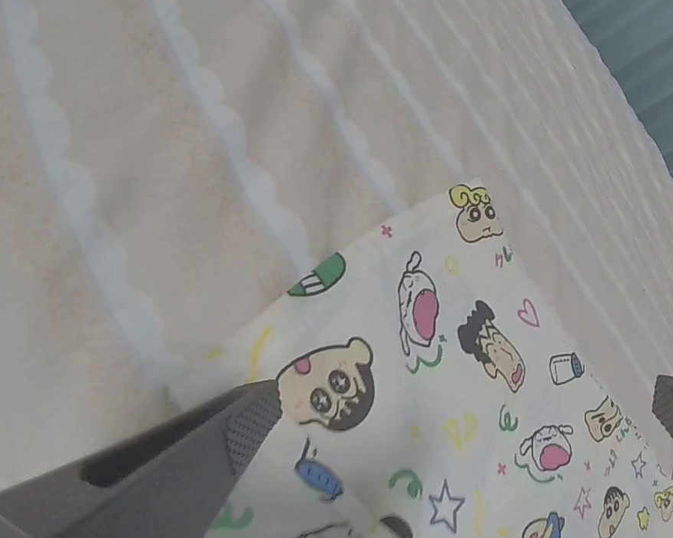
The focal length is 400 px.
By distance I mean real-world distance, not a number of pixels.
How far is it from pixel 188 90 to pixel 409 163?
0.145 m

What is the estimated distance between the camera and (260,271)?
0.611 feet

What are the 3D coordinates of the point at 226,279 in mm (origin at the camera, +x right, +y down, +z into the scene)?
(-47, 5, 177)

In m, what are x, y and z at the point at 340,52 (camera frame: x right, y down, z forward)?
(-0.004, -0.149, 0.259)

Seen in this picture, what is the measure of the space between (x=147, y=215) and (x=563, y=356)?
278mm

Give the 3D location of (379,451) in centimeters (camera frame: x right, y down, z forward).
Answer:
(1.6, 8.1, 17.5)

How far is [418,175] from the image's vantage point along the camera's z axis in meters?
0.263

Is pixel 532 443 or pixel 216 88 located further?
pixel 532 443

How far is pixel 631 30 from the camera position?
938 millimetres

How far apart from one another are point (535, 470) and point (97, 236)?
0.264 m

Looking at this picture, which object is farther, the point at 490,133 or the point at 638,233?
the point at 638,233

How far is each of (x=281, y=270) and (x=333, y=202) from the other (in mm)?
51

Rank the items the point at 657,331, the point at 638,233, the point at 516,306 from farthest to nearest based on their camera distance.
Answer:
the point at 638,233
the point at 657,331
the point at 516,306

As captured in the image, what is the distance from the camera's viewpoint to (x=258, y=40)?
0.728 ft

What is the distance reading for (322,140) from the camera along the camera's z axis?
0.227 metres

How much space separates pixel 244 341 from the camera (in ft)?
0.556

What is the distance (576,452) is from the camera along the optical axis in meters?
0.248

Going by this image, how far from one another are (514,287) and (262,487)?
20.6cm

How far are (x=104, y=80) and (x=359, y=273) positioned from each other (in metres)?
0.153

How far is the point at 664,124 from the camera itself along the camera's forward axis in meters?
1.034

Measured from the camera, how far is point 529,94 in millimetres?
427

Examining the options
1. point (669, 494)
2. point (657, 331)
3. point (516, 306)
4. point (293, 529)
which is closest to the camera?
point (293, 529)
